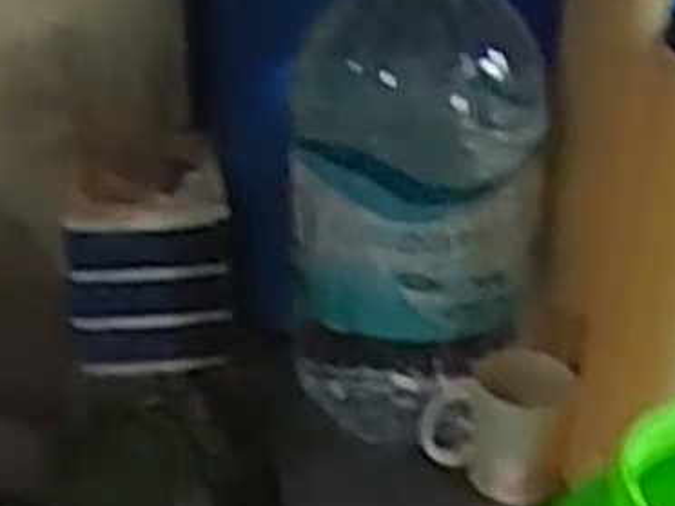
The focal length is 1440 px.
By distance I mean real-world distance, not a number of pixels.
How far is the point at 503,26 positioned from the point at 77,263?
1.360 ft

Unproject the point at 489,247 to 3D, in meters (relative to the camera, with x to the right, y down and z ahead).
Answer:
(0.120, -0.004, 1.135)

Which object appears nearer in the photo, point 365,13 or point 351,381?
point 365,13

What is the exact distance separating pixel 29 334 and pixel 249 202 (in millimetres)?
273

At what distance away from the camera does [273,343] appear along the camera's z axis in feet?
4.311

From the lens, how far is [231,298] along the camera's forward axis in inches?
50.52

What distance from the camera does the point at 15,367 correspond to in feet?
4.760

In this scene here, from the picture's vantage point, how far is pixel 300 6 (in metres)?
1.208

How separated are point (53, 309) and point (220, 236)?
0.790ft

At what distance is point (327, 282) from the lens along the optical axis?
3.708ft

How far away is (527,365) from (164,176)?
36.9cm

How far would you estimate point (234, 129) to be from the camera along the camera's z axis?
133.1 cm

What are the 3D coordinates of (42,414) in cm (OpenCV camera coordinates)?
(-29.3, 16.2, 145.7)

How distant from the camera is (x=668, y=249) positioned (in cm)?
105.4

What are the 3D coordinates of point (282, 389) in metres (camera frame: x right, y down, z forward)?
(-0.050, 0.122, 1.295)

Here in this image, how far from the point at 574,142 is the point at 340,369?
39.0 cm

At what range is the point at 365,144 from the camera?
1140mm

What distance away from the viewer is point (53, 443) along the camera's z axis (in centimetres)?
144.6
